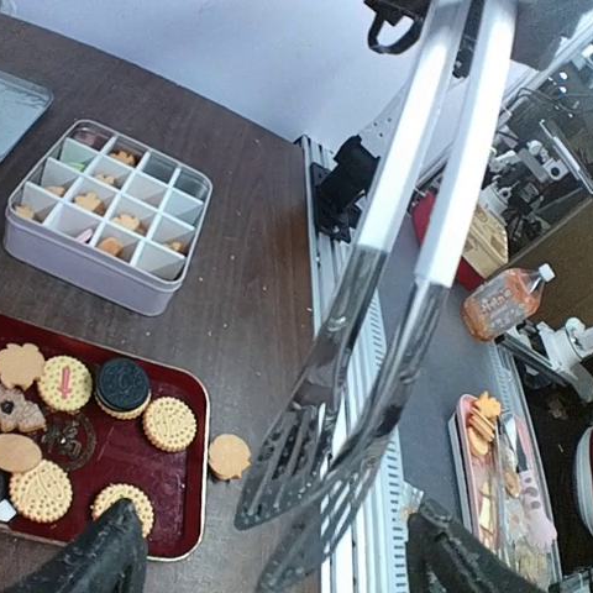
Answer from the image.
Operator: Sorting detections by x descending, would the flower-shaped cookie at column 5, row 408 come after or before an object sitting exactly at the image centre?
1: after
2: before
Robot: 1
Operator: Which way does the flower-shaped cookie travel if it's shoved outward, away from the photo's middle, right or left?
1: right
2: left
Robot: 2
